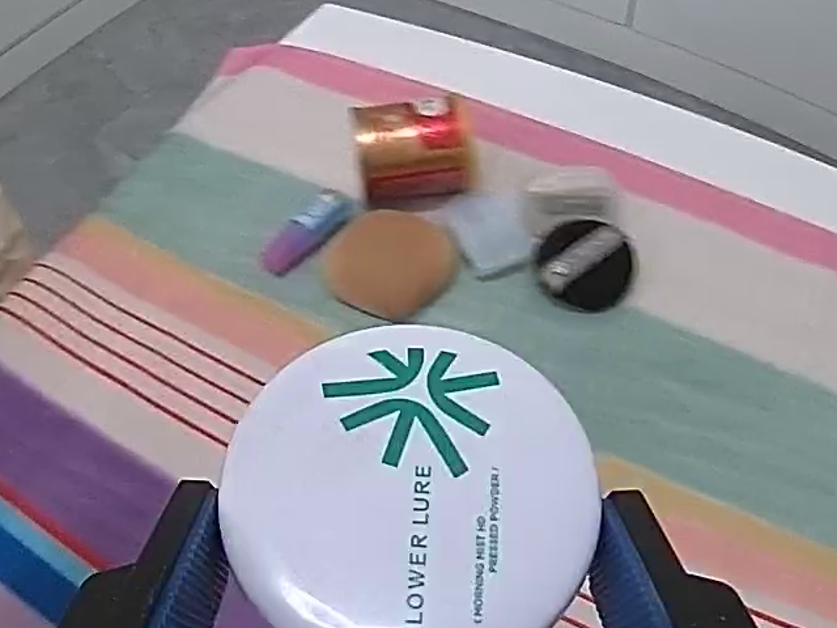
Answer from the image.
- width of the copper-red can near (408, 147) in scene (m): 0.060
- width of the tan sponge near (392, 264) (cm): 6.4
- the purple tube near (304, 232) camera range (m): 0.425
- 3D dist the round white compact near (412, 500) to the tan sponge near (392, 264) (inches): 12.4
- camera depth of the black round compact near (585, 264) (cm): 40.2
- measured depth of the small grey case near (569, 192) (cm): 41.4
